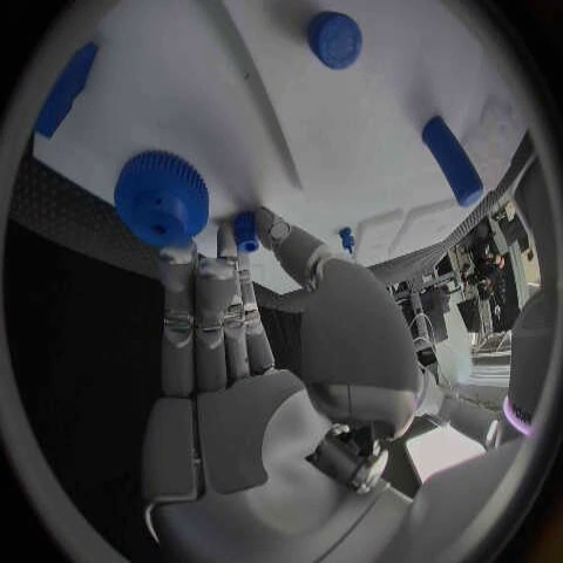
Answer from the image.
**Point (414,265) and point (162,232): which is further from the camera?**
Point (414,265) is the more distant one.

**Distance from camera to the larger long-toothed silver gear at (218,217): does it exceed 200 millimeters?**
I can't find the larger long-toothed silver gear in this picture.

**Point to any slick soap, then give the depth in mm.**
I don't see any slick soap in this image.

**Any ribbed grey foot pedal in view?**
No.

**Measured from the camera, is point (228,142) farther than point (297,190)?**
No.

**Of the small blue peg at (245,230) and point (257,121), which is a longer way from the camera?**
the small blue peg at (245,230)

